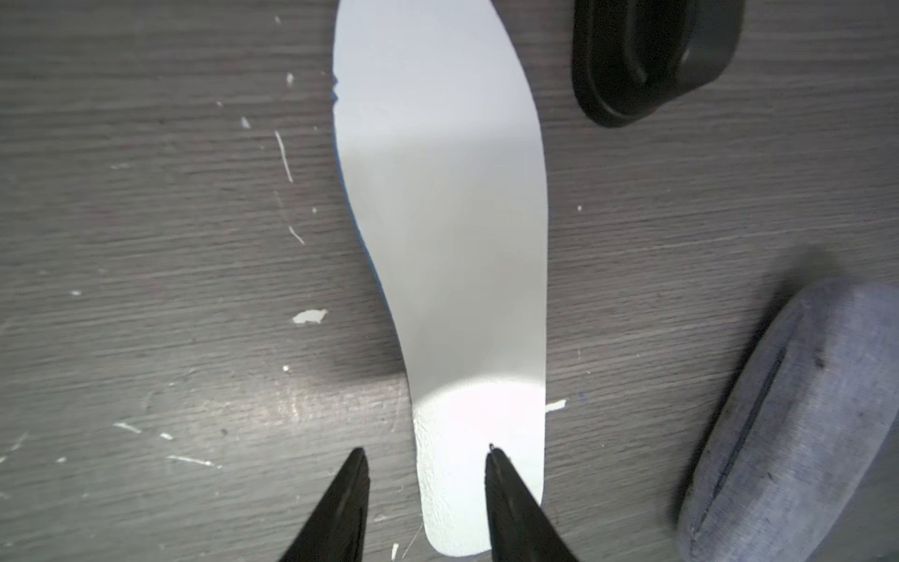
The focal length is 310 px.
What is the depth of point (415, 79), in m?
0.105
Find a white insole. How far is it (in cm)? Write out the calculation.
Position in the image: (435, 114)
Edge pixels: (380, 282), (546, 251)
Apparent size = √((546 − 380)² + (282 − 251)²) = 169 px
Physical size ≈ 6.5 cm
Depth = focal length × physical size ÷ apparent size = 310 × 6.5 ÷ 169 = 11.9 cm
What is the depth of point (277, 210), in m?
0.114
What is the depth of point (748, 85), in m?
0.137
